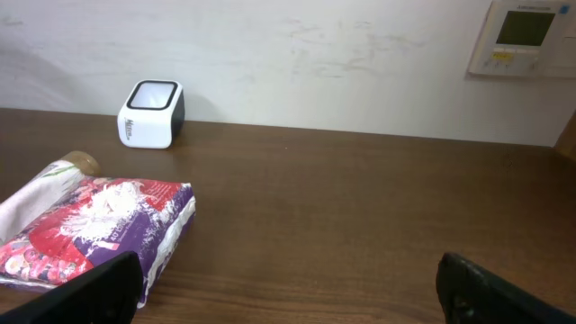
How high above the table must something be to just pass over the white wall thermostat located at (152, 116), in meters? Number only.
0.087
